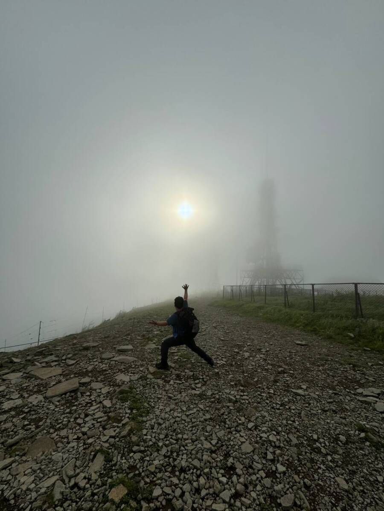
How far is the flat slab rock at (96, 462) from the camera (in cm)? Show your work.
Opposite edges: (102, 454), (92, 473)
Real size ≈ 36.8 cm
Apparent size = √((102 - 92)² + (473 - 454)²) = 21 px
Focal length ≈ 200 px
Distance = focal length × real size / apparent size = 200 × 36.8 / 21 = 350.5 cm
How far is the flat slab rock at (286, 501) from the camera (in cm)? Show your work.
Opposite edges: (288, 493), (288, 509)
Real size ≈ 22.0 cm
Apparent size = 509 - 493 = 16 px
Distance = focal length × real size / apparent size = 200 × 22.0 / 16 = 275.0 cm
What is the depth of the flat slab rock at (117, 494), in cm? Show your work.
Opposite edges: (123, 485), (110, 500)
Real size ≈ 27.9 cm
Apparent size = √((123 - 110)² + (500 - 485)²) = 20 px
Distance = focal length × real size / apparent size = 200 × 27.9 / 20 = 279.0 cm
